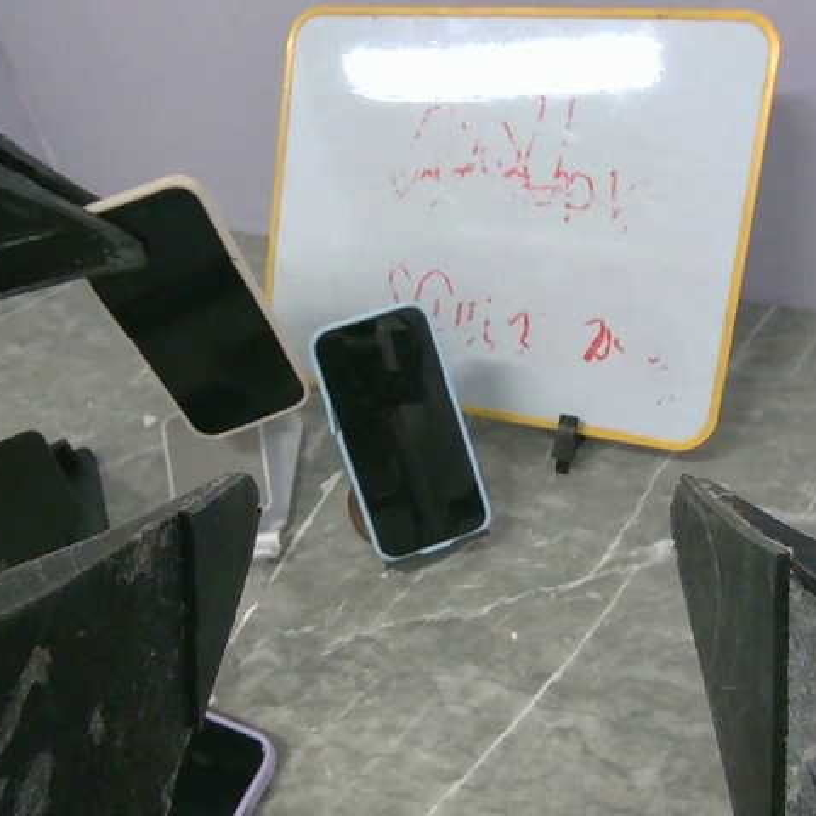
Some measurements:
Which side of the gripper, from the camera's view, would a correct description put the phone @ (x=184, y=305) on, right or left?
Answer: Left.
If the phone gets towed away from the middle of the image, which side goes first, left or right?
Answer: Left.
